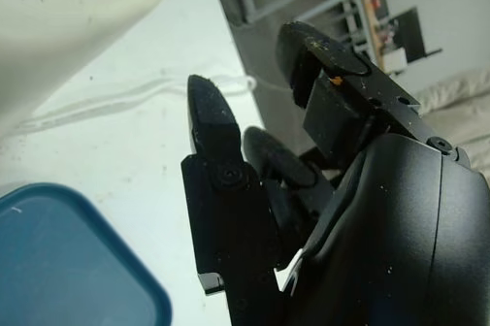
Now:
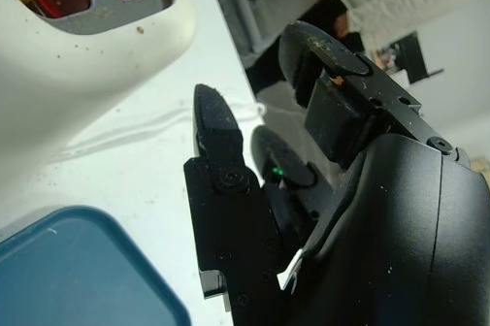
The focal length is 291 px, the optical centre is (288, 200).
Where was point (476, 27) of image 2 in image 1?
[478, 6]
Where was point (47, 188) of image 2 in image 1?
[10, 163]
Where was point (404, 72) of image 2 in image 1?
[402, 50]
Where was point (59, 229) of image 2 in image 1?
[25, 208]
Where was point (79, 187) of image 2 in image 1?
[46, 163]
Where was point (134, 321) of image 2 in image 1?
[110, 306]
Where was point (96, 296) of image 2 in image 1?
[67, 280]
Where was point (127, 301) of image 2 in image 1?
[102, 285]
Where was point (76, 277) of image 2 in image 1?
[43, 260]
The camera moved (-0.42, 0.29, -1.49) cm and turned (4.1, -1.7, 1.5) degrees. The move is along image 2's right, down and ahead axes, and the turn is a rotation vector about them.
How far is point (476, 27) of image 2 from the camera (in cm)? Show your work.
Same point in image 1: (478, 6)
Lens distortion: small
Without the rotation = (478, 6) rotated by (-4.1, 1.7, -1.5) degrees = (477, 27)
Parallax in x = 477 − 476 = 1 px, too small to triangulate
Estimated depth ≈ 286.5 cm
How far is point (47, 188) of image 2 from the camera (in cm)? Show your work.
Same point in image 1: (10, 163)
Lens distortion: too large to triangulate
Estimated depth ≈ 21.7 cm
